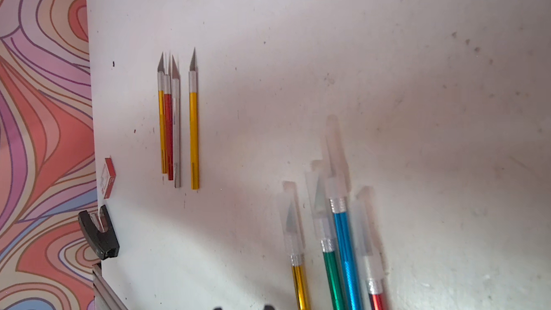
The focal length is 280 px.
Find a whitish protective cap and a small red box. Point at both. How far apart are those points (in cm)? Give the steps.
Whitish protective cap: pixel (285, 199), depth ≈ 20.6 cm
Small red box: pixel (107, 175), depth ≈ 50.6 cm
Difference in the image plane ≈ 28.3 cm
Depth difference = 50.6 - 20.6 = 30.0 cm
Straight-line distance = √(difference in the image plane² + depth difference²) = √(28.3² + 30.0²) = 41.2 cm
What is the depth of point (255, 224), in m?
0.233
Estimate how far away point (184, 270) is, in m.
0.329
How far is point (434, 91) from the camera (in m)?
0.133
